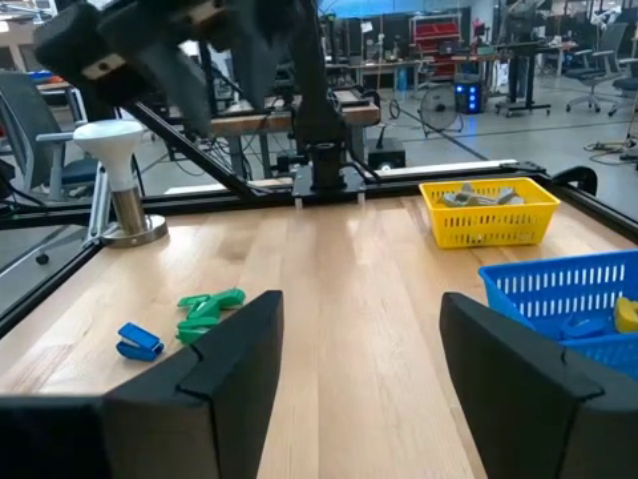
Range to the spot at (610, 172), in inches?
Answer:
~122.8 inches
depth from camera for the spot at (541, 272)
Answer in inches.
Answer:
~15.1 inches
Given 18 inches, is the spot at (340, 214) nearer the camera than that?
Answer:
no
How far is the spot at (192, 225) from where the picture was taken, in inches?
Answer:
~28.4 inches
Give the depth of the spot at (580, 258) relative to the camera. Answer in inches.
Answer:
~15.1 inches
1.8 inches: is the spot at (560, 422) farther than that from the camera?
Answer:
yes
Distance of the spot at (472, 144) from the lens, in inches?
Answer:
~137.9 inches
